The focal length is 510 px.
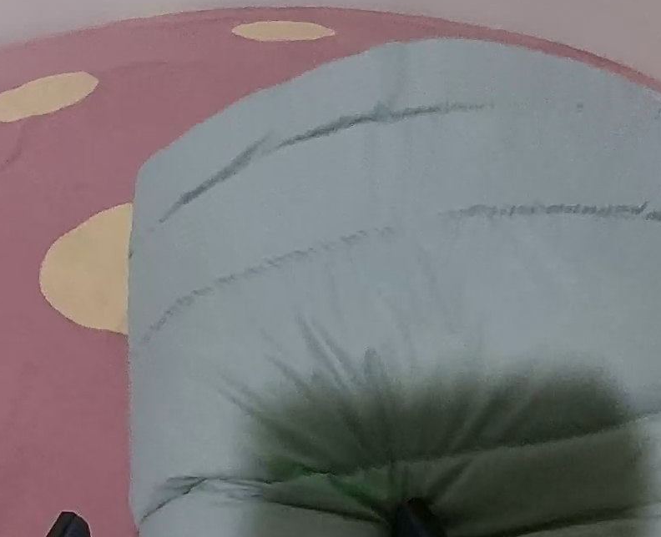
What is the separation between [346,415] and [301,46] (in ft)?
1.480

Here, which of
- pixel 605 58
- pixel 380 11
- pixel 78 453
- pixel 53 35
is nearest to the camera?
pixel 78 453

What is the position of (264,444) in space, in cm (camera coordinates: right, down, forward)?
(-1.4, 3.8, 10.7)

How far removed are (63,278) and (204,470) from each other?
5.68 inches

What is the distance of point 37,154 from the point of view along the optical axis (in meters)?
0.296

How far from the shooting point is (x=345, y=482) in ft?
0.354

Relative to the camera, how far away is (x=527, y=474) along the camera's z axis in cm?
11.2

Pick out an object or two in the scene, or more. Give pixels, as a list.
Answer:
- pale blue quilted puffer jacket (471, 264)

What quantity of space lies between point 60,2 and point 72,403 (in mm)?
652

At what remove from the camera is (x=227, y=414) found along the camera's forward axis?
0.110 metres

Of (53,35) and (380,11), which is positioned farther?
(380,11)

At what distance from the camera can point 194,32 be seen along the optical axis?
1.710ft

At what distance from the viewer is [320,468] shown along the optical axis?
0.108 m

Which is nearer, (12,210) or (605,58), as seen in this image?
(12,210)

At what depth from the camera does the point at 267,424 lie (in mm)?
109

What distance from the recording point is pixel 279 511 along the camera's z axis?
3.84 inches

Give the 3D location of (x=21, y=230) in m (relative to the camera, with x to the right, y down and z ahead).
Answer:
(-0.158, -0.027, 0.233)
